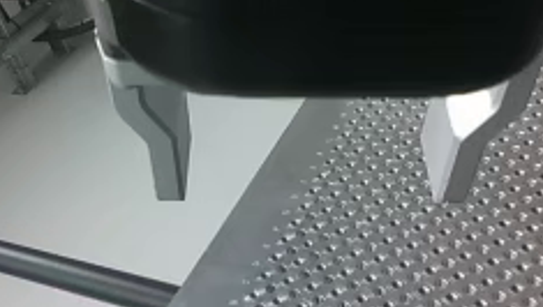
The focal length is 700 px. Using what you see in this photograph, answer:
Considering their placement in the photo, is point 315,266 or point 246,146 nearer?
point 315,266

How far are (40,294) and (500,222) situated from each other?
4.489 ft

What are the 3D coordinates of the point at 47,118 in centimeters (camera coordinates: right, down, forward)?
(-69.1, -10.7, 215.3)

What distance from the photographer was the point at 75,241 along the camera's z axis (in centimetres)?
169.9

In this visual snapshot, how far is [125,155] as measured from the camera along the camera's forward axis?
6.311ft

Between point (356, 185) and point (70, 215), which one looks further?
point (70, 215)

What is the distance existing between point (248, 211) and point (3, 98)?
1921 millimetres

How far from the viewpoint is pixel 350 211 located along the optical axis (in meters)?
0.588

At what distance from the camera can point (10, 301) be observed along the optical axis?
1.677 metres

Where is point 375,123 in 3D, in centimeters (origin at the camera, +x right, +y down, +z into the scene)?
(10.0, -2.9, 67.3)

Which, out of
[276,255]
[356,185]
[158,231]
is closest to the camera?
[276,255]

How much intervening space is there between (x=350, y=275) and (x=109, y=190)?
1.375 m

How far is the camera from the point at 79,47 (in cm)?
248.4

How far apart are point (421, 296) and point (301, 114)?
0.843ft

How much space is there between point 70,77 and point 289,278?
76.47 inches

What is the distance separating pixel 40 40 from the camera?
241.7 centimetres

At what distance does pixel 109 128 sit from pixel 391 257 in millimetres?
1615

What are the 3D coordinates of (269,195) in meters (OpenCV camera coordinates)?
(-0.002, 0.037, 0.622)

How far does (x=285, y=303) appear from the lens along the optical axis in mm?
526

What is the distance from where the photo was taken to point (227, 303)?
0.536 metres

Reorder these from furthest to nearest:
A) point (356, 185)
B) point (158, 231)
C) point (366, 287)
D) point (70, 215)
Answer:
point (70, 215), point (158, 231), point (356, 185), point (366, 287)

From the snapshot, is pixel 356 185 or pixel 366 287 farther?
pixel 356 185

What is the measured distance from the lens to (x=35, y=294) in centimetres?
167.5
